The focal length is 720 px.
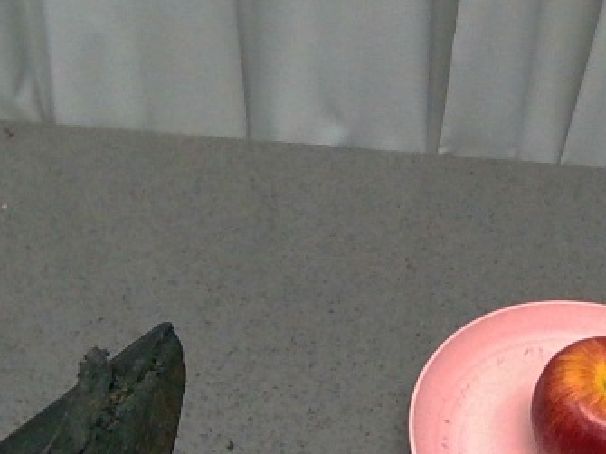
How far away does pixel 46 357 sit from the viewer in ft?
1.692

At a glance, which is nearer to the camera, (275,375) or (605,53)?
(275,375)

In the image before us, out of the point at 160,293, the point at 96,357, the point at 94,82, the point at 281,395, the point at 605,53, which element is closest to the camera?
the point at 96,357

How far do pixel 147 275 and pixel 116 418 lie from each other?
1.681 ft

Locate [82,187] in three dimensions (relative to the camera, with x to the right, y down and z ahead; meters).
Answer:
(-0.200, -0.037, 0.701)

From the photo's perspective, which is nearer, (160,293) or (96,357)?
(96,357)

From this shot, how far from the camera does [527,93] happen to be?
696 millimetres

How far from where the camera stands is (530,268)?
1.883 ft

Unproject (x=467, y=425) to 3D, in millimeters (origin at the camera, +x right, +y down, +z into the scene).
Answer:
(100, 121, 430)

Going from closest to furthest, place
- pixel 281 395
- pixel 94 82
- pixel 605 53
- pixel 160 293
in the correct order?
pixel 281 395
pixel 160 293
pixel 605 53
pixel 94 82

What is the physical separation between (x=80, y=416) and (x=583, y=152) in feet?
2.297

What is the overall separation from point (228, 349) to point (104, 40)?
0.389 meters

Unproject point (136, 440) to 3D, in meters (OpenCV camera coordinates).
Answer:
(-0.019, 0.025, 0.088)

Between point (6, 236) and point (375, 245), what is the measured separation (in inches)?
12.06

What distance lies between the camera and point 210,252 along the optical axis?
0.607 metres

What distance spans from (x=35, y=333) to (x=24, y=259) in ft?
0.316

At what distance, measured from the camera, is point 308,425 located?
451mm

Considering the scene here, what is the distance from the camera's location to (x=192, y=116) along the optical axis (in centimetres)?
77.9

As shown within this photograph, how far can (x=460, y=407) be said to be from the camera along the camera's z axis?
44.0 centimetres

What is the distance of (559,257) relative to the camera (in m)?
0.584

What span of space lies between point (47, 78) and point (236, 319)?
407 mm

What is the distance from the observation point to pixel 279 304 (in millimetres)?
548

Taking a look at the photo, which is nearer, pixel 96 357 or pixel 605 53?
pixel 96 357
